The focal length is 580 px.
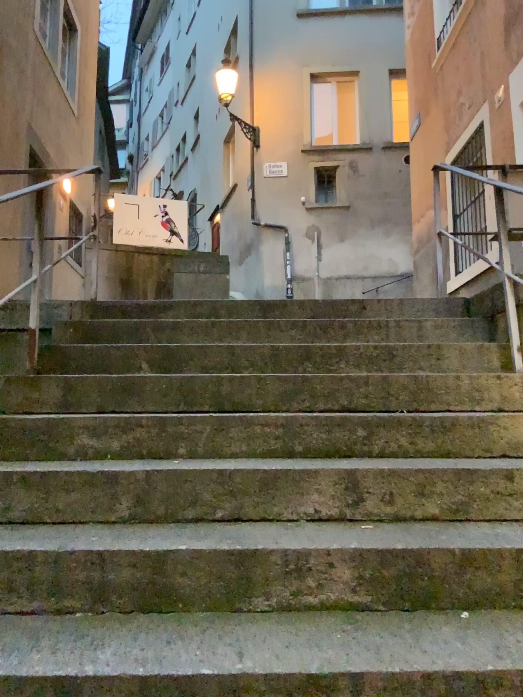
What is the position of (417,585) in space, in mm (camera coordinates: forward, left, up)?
(1485, -402, -628)

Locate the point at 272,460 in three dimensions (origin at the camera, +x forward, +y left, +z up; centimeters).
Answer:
(197, -4, -41)

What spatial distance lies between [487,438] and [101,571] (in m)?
1.40

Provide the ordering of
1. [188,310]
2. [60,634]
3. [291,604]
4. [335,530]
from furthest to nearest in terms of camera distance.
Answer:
[188,310] → [335,530] → [291,604] → [60,634]

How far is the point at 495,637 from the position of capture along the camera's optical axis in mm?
1316

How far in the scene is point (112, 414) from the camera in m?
2.34

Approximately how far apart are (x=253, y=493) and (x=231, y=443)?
0.30 meters

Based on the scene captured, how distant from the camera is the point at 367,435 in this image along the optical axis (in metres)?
2.14

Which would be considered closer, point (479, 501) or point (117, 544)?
point (117, 544)

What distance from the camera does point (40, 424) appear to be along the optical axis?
2.21 m

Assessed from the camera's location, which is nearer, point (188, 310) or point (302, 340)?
point (302, 340)

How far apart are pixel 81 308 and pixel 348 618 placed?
274 cm

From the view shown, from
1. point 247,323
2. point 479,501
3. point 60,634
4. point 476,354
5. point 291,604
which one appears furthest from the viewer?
point 247,323

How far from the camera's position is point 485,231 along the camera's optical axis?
3.67 metres

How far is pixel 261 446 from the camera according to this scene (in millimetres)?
2082

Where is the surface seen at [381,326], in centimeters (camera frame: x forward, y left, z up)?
(319, -67, 8)

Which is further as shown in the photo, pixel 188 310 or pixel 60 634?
pixel 188 310

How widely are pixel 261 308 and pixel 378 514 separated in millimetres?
2036

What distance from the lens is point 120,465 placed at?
1.89 metres

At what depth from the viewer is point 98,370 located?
8.96ft

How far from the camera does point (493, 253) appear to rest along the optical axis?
138 inches

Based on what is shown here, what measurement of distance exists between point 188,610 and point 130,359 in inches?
62.2

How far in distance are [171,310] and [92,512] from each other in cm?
192
